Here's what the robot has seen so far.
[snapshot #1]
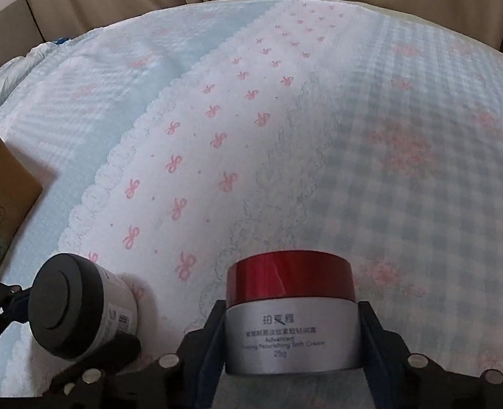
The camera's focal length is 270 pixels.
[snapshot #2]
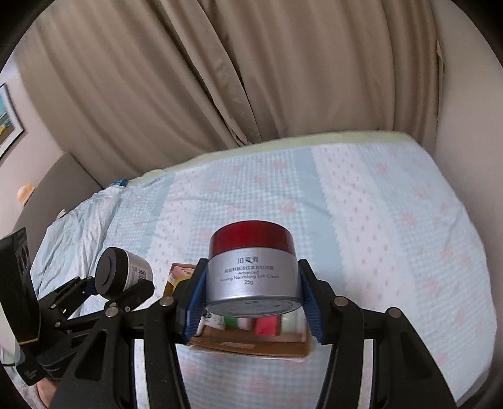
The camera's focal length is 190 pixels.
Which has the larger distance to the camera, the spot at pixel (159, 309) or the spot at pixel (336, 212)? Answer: The spot at pixel (336, 212).
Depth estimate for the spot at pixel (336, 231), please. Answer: 17.6 inches.
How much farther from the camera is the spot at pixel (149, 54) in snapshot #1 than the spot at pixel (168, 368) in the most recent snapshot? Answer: 11.9 inches.
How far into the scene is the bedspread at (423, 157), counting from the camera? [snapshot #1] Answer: 6.1 inches.
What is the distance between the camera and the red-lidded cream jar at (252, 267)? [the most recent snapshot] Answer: 3.4 inches.
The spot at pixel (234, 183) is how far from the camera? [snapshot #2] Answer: 25.9 inches.
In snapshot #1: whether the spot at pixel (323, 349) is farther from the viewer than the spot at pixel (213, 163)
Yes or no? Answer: No.
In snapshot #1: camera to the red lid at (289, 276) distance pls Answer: 3.3 inches.
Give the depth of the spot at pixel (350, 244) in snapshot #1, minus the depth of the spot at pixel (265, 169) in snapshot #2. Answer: -20.6 inches.
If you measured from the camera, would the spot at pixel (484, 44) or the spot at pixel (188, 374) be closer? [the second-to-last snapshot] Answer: The spot at pixel (188, 374).
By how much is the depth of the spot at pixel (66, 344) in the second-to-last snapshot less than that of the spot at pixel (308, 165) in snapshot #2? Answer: 20.5 inches.
